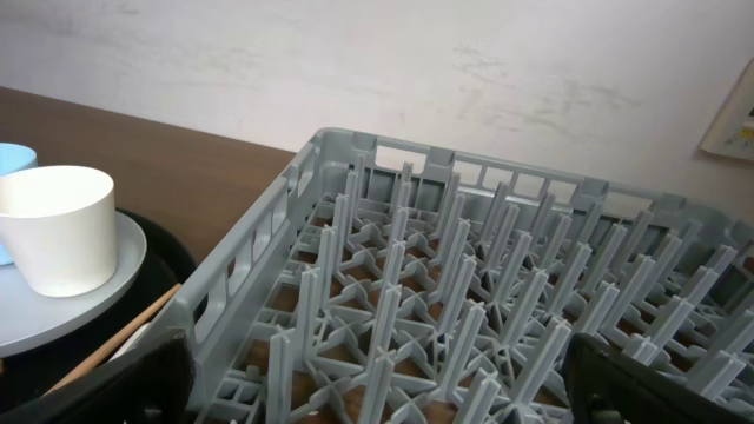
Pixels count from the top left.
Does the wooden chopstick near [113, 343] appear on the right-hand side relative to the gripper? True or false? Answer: False.
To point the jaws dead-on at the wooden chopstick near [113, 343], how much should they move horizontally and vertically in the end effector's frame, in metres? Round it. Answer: left 0.18, down 0.12
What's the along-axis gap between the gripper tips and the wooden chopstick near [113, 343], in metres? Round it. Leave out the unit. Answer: 0.13
